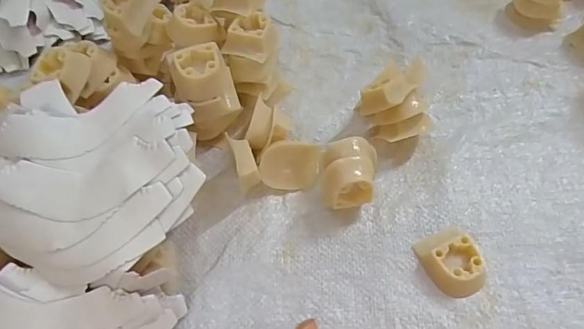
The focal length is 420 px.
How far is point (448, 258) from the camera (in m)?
0.28
